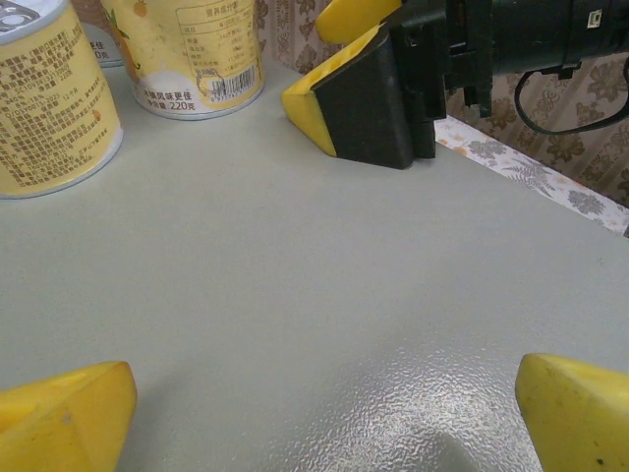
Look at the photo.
Prompt: is the surface at x=470, y=254 behind the surface at x=583, y=424 depth-wise
Response: Yes

Prompt: Between the surface at x=275, y=180 and the surface at x=43, y=29, what's the distance? Roughly is fine.
Response: Around 98 mm

Prompt: How far away does the surface at x=577, y=28 sit from the point where this was shot? Roughly is fine.
Response: Around 159 mm

Prompt: Which is closer: the surface at x=588, y=151, the surface at x=43, y=29?
Response: The surface at x=43, y=29

Prompt: Could you estimate how far the surface at x=275, y=180 is from the camera? Roughly is fine.
Response: Around 173 mm

Prompt: From the camera, how far is the surface at x=311, y=63? Roughly is fine.
Response: Around 909 mm

Prompt: The surface at x=583, y=424 is how far from the surface at x=470, y=254? Roughly is fine.
Response: Around 87 mm

